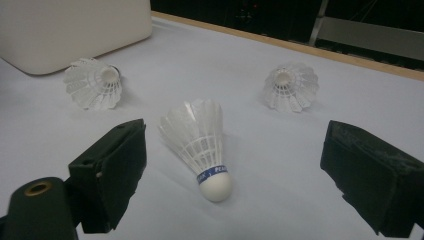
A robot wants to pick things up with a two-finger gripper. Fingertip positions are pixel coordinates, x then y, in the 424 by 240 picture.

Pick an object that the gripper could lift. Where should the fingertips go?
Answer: [[56, 92], [128, 74]]

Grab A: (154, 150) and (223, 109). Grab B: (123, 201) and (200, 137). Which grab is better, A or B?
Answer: A

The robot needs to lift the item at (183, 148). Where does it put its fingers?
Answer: [[174, 156], [235, 126]]

